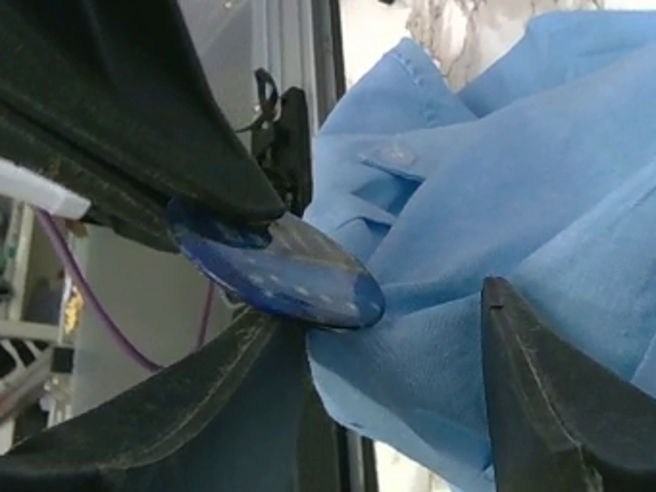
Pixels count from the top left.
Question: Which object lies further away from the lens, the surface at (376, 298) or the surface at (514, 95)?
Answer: the surface at (514, 95)

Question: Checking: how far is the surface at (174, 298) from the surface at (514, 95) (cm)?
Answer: 43.1 cm

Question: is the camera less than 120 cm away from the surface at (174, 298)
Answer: yes

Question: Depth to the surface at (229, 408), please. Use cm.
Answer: 9.4 cm

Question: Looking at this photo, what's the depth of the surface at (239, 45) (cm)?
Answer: 71.7 cm

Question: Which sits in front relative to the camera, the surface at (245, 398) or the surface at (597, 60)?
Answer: the surface at (245, 398)

